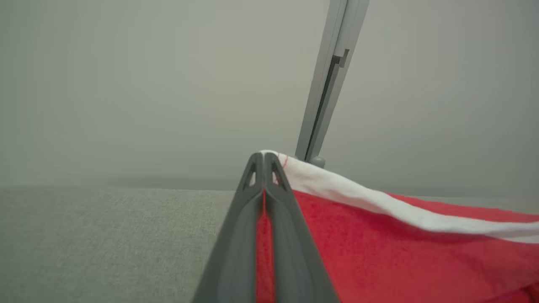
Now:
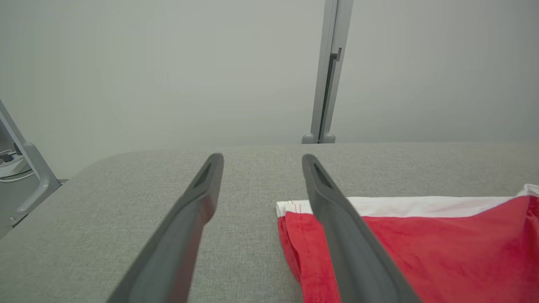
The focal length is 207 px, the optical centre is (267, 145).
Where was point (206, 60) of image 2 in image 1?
[155, 44]
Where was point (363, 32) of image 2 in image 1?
[380, 30]
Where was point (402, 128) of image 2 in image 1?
[406, 157]
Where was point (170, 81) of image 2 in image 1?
[102, 69]
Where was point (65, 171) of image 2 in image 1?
out of view
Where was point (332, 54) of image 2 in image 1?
[334, 57]
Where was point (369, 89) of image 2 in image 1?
[375, 106]
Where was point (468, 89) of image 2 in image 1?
[490, 119]
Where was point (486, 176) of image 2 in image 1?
out of view
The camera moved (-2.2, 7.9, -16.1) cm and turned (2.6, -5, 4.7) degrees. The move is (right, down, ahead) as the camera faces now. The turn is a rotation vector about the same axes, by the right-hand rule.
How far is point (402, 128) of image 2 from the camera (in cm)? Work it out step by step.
Same point in image 1: (406, 157)
Lens distortion: small
Corrected for the turn = (406, 157) rotated by (-2.6, 5, -4.7) degrees = (435, 155)
Shift in x = 435 - 402 = 33 px
Pixels from centre = 435 - 267 = 168 px
Depth = (focal length * move right - pixels from centre * move ahead) / shift = (207 * (-2.2) - 168 * (-16.1)) / 33 = (-455.4 - (-2704.8)) / 33 = 2249.4 / 33 = 68.2 cm
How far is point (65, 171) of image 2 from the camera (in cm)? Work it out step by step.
Same point in image 1: out of view, so can't triangulate
Depth: about 78.2 cm
